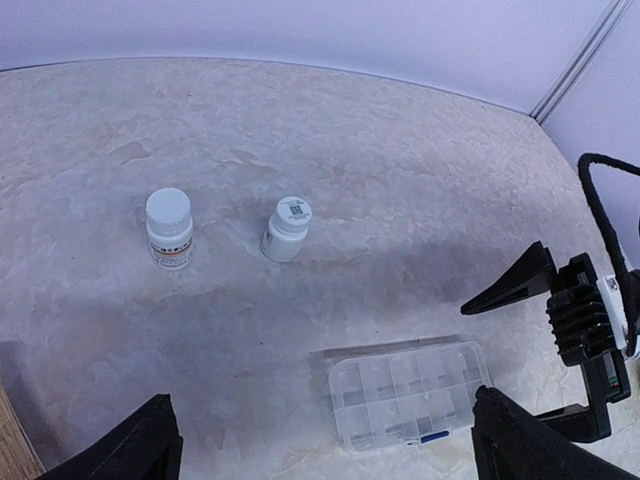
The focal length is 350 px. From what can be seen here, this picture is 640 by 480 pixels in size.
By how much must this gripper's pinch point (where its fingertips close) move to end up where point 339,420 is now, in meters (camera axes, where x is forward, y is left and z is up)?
(0.125, -0.011, -0.072)

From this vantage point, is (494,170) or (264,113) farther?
(494,170)

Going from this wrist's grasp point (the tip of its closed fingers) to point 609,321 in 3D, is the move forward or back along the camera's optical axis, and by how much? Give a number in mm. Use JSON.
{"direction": "forward", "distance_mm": 26}

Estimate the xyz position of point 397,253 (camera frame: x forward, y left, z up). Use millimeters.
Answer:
(320, -70, -12)

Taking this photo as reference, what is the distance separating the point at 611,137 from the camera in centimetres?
56.1

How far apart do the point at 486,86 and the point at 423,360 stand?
0.61 metres

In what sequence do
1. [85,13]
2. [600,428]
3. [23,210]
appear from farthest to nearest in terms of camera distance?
[85,13] → [23,210] → [600,428]

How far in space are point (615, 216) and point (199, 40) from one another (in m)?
0.85

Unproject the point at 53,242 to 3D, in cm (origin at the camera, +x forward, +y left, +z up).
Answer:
(22.4, 21.1, -0.2)

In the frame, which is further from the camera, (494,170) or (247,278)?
(494,170)

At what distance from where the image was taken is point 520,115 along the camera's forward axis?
25.66 inches

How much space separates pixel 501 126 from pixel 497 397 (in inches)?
24.52

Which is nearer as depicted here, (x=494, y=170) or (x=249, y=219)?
(x=249, y=219)

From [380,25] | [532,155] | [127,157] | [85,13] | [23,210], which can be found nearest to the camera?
[23,210]

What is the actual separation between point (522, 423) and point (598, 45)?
34.53 inches

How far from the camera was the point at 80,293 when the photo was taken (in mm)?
212

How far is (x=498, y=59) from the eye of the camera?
57.1 cm

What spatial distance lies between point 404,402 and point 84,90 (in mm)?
460

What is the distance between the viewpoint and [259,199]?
1.010 feet

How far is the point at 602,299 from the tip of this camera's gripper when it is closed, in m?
0.14

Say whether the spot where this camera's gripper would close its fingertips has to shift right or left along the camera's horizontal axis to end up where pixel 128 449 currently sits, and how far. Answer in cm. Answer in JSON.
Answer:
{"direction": "left", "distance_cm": 4.8}

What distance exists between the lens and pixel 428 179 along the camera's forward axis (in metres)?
0.40

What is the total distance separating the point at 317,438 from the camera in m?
0.21

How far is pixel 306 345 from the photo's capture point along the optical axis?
245mm

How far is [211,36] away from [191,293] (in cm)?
38.4

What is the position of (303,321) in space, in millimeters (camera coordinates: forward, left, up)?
(255, 13, -60)

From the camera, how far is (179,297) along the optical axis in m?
0.24
